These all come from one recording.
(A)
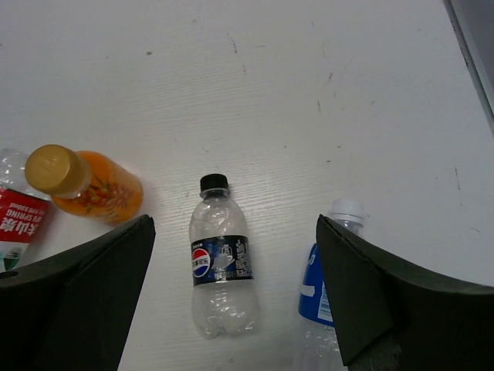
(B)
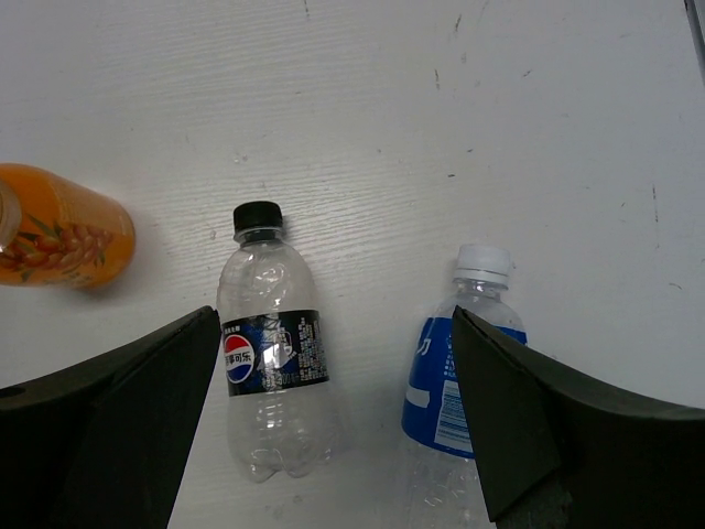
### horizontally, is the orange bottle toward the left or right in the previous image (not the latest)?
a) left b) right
a

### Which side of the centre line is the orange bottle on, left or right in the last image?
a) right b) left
b

